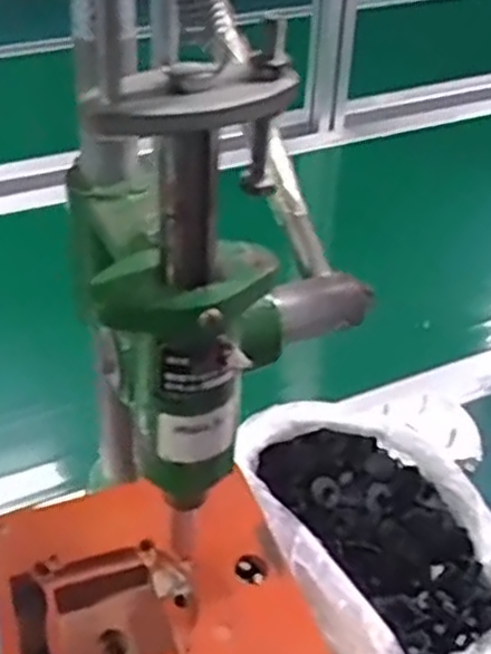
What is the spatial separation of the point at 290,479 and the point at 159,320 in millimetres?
272

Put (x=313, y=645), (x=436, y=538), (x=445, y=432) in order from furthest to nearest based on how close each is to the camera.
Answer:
(x=445, y=432)
(x=436, y=538)
(x=313, y=645)

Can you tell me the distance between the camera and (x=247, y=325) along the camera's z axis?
13.57 inches

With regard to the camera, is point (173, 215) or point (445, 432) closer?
point (173, 215)

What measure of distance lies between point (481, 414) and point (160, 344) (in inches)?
14.48

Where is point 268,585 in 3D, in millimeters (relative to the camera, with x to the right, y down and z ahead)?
(11, 132, 433)

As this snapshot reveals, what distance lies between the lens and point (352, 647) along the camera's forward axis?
0.423 meters

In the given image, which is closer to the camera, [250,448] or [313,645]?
[313,645]

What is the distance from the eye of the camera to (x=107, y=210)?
361 mm

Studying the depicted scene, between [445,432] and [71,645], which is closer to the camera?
[71,645]

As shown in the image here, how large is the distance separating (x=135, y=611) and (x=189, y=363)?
19.8 centimetres

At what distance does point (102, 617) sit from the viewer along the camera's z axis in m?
0.448

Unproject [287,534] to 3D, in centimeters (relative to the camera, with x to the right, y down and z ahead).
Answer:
(2.2, 11.6, 47.2)

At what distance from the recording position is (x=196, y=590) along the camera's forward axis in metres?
0.435

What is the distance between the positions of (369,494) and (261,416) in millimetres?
85

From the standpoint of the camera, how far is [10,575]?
427 mm

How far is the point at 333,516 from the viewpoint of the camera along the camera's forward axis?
0.526 meters

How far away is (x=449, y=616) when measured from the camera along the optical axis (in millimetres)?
484

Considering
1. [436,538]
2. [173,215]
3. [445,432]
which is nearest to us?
[173,215]

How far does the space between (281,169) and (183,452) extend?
0.483ft

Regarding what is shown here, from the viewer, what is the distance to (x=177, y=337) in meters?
0.299

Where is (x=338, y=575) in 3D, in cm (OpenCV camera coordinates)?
(4.8, 13.1, 44.9)

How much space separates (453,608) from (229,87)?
351 mm
